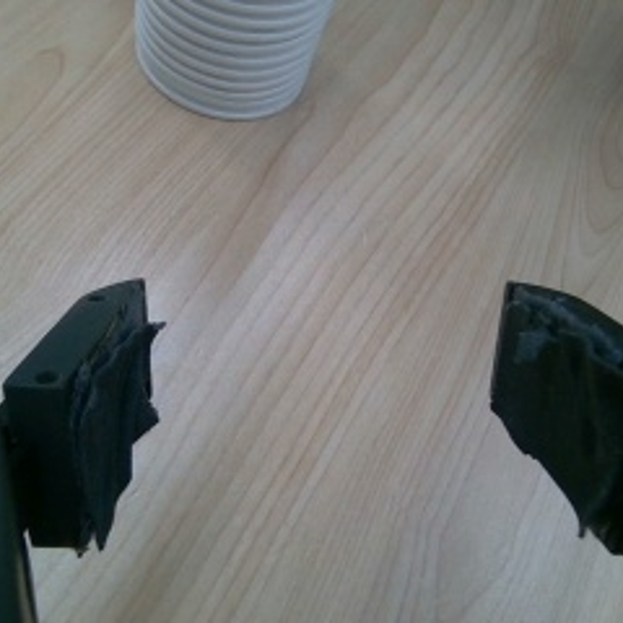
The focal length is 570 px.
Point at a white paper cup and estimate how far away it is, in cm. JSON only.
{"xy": [227, 50], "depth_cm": 19.4}
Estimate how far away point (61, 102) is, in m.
0.212
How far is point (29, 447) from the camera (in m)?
0.071
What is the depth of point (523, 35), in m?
0.289
